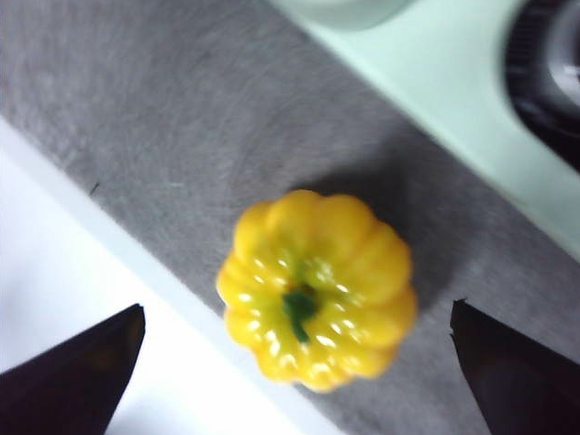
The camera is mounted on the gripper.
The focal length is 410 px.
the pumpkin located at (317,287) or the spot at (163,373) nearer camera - The pumpkin located at (317,287)
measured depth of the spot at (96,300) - 25 cm
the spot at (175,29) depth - 20 cm
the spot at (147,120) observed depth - 21 cm
